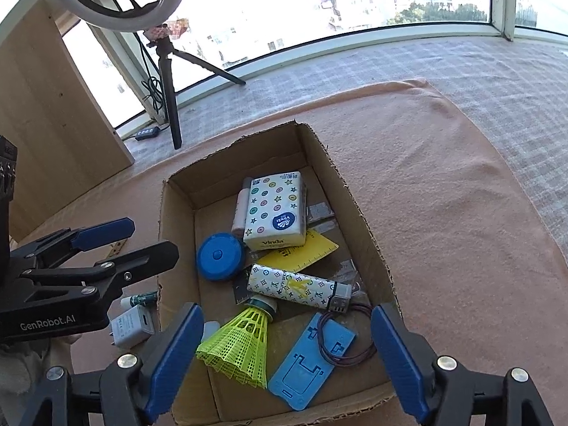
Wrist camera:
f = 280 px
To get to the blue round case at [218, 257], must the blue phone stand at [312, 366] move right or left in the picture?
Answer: Left
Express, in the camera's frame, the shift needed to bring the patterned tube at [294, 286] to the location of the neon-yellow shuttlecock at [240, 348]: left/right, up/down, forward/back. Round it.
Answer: 4 cm to the left / 4 cm down / 3 cm back
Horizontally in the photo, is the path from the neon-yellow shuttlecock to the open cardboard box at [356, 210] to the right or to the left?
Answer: Right
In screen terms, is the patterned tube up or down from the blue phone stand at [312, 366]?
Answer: Up
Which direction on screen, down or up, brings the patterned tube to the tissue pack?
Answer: Up
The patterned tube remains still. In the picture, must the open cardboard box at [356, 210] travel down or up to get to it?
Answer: Down
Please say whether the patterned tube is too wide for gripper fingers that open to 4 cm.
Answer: No
